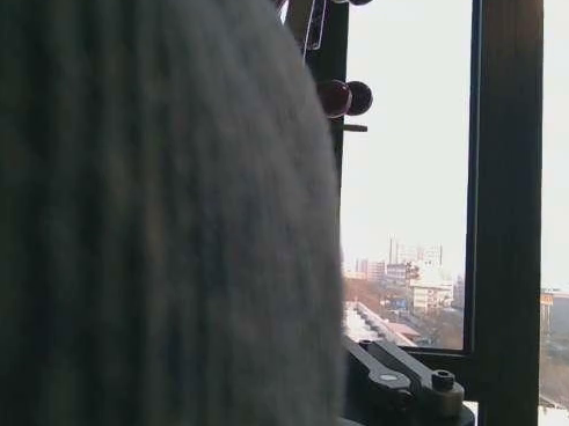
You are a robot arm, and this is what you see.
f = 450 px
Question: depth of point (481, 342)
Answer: 111.9 centimeters.

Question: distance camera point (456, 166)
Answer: That's 119.0 centimeters.

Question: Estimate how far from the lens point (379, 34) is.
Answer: Looks like 124.0 centimeters.

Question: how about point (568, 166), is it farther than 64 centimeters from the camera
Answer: yes

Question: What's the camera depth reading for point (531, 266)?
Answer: I'd estimate 111.2 centimeters.

